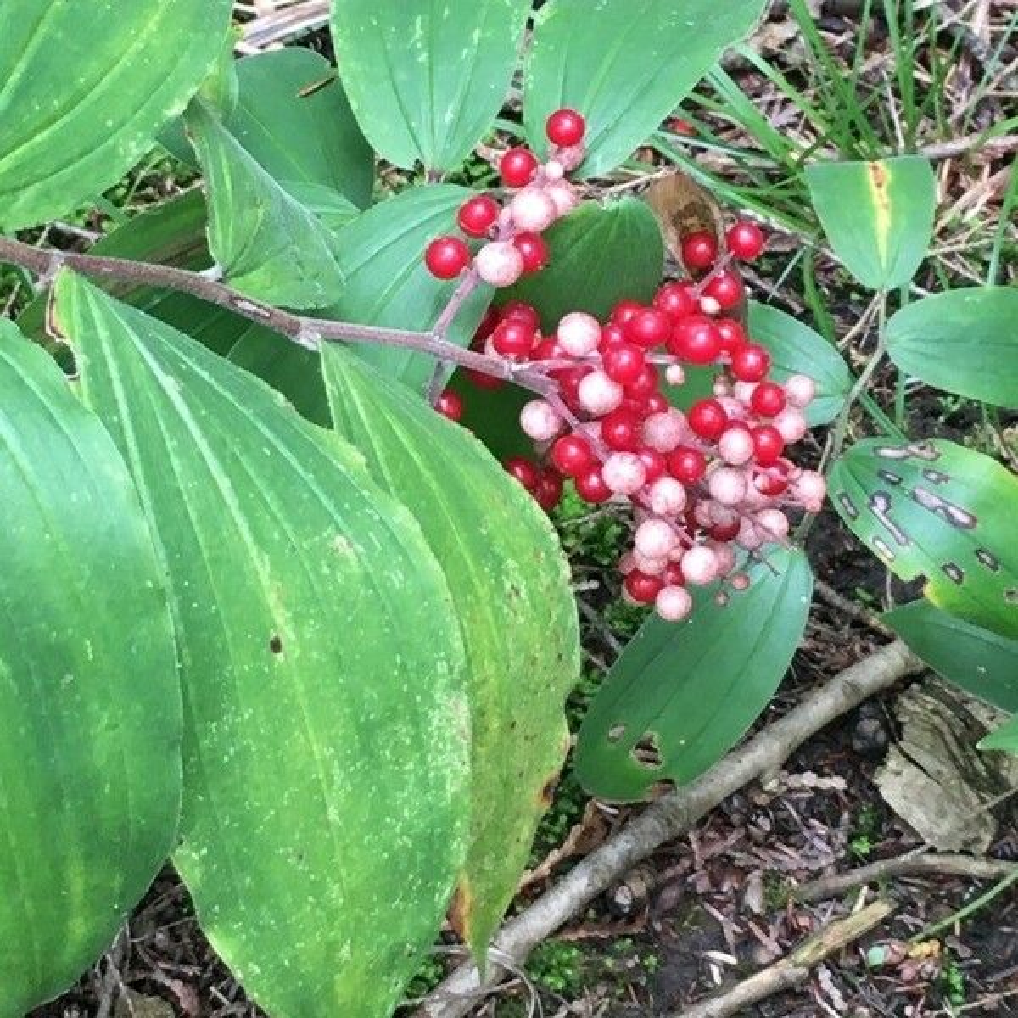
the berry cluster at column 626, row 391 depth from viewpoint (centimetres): 36.9
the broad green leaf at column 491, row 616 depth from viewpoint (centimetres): 35.7
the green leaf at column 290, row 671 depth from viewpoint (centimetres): 32.9
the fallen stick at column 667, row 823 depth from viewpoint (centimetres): 51.7
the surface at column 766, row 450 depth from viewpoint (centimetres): 37.2
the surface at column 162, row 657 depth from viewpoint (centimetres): 31.5
